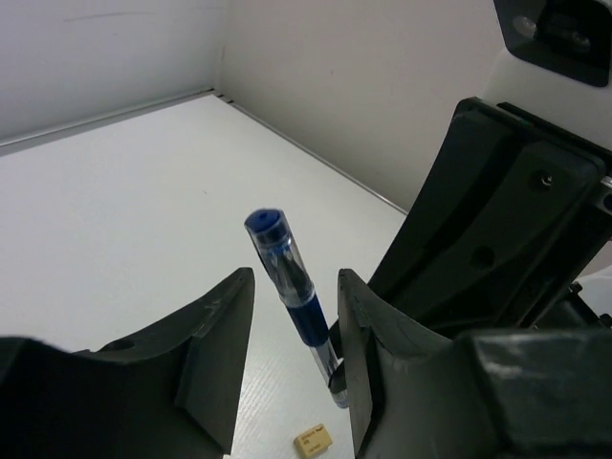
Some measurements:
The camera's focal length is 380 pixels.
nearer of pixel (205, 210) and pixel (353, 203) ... pixel (205, 210)
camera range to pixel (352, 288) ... 12 centimeters
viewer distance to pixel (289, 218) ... 62 centimeters
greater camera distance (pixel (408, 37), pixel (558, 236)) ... pixel (408, 37)
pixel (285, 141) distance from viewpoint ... 80 centimeters
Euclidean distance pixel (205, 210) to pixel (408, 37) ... 49 centimeters
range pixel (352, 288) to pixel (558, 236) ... 8 centimeters
